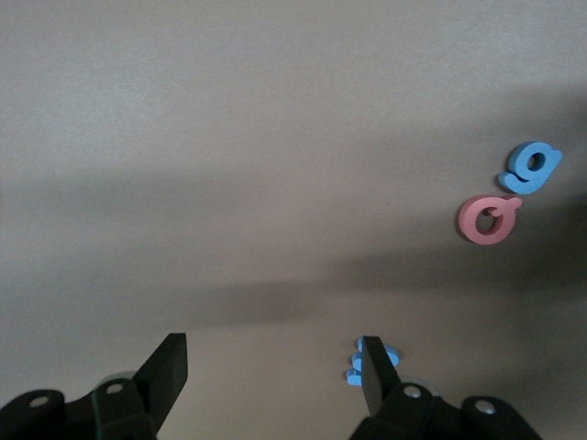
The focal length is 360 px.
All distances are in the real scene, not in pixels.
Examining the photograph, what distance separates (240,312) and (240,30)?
0.189m

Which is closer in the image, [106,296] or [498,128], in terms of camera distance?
[498,128]

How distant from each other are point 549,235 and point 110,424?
0.868ft

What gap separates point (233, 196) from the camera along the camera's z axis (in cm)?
24.0

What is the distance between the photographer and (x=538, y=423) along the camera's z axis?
27.7 cm

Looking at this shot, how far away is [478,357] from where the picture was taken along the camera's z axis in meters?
0.264

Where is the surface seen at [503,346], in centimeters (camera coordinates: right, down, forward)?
(15.3, 9.1, 26.0)

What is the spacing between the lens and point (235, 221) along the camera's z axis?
24.5cm

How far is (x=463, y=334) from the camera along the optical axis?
259mm

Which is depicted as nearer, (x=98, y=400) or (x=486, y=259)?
(x=98, y=400)

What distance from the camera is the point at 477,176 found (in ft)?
0.746

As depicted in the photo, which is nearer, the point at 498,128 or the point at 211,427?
the point at 498,128

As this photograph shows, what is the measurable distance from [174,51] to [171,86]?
0.021m

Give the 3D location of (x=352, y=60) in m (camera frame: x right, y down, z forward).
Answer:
(0.034, -0.099, 0.213)

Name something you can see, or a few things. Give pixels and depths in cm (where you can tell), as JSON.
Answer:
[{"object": "small blue letter", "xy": [355, 379]}, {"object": "red letter", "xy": [490, 220], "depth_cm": 23.5}, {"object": "table", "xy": [272, 367], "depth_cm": 27.7}]

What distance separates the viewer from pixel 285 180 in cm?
23.5

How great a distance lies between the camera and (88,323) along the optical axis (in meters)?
0.276

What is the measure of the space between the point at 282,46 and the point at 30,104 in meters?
0.170
